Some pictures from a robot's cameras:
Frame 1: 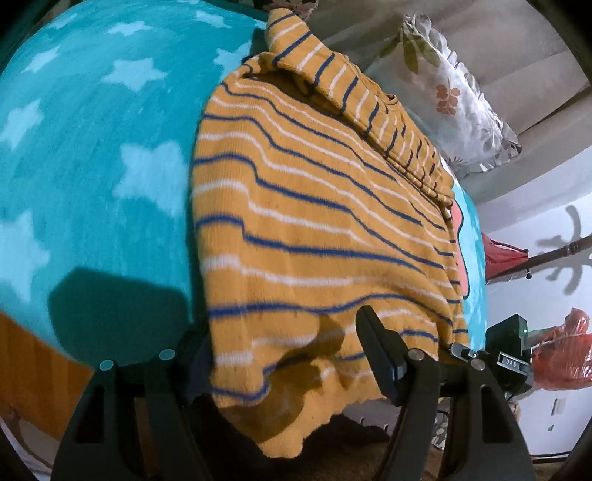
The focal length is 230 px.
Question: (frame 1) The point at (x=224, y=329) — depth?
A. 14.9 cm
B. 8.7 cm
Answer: B

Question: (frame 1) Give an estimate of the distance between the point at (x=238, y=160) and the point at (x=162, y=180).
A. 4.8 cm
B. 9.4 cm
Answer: A

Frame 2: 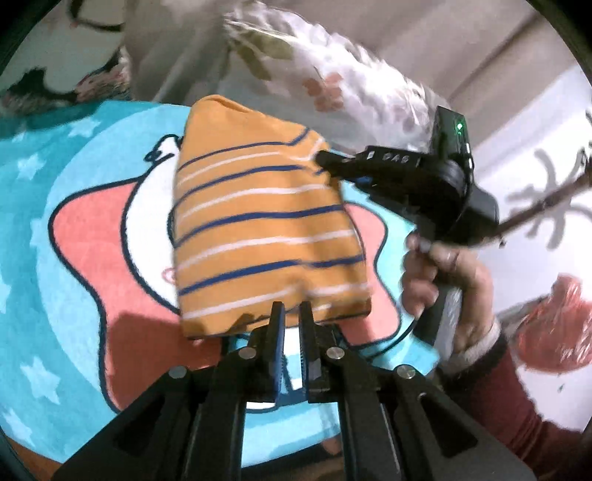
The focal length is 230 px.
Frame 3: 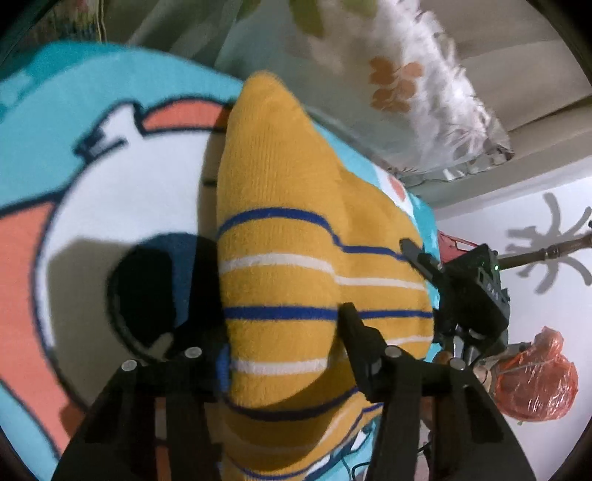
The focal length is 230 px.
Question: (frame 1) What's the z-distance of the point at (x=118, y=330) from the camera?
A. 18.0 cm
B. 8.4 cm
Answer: B

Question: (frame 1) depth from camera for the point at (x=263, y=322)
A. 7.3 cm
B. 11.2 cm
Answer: B

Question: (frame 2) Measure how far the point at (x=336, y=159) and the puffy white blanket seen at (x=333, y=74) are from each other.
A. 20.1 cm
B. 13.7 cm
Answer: A

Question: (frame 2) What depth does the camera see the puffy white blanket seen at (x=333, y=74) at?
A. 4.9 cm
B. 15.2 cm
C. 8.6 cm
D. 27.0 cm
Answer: D

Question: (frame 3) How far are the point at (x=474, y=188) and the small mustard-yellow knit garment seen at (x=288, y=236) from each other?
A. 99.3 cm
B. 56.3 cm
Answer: B

